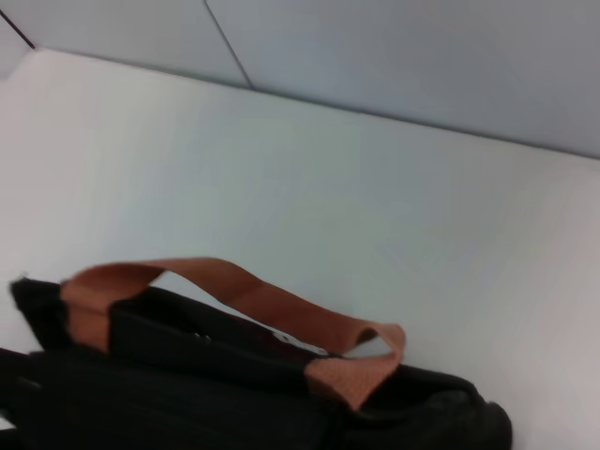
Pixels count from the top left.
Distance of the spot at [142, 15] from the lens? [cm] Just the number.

62.3

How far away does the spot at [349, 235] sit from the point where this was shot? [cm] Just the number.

51.3

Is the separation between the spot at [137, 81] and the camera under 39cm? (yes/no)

no

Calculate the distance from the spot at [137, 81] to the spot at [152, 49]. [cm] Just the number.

8.8

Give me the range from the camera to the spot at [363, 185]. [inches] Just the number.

21.2

